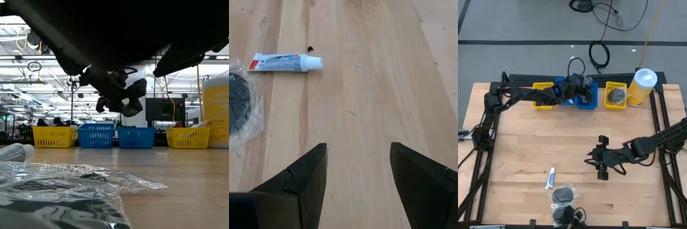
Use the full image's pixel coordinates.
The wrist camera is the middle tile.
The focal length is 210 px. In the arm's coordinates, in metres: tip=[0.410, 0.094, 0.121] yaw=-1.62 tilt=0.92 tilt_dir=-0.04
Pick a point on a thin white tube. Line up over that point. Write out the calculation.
Thin white tube: pixel (286, 62)
Spot straight below the gripper: (351, 196)
Error right in the image: about -0.083 m
Error up in the image: about 0.164 m
Image right, in the arm's axes = (cos(yaw), sin(yaw)) = (cos(-1.62), sin(-1.62)) = (-0.049, -0.999)
Image up, in the arm's axes = (-sin(yaw), cos(yaw)) = (0.999, -0.049)
Move = error right * image right + error up * image up = -0.083 * (-0.049, -0.999) + 0.164 * (0.999, -0.049) = (0.168, 0.075) m
Target = tip + move = (0.410, 0.094) + (0.168, 0.075) = (0.578, 0.169) m
Distance to move = sqrt(0.168^2 + 0.075^2) = 0.184 m
Lined up to begin with (within 0.02 m)? 0.184 >= 0.02, so no
